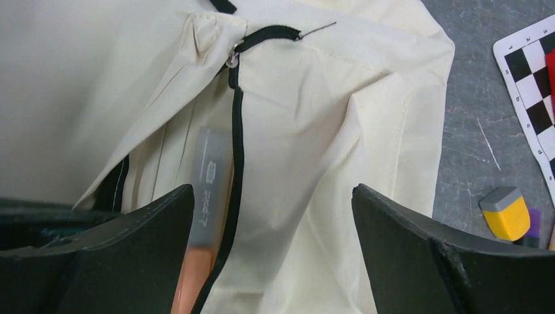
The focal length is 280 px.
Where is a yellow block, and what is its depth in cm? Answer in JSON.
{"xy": [505, 212], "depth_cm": 30.6}
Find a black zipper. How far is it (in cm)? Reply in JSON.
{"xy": [236, 131], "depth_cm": 17.8}
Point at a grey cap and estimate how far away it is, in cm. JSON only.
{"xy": [210, 164], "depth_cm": 17.3}
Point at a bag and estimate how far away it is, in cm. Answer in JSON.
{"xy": [328, 98], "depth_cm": 20.4}
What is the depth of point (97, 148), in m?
0.168
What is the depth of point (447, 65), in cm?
22.5
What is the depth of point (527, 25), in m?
0.372
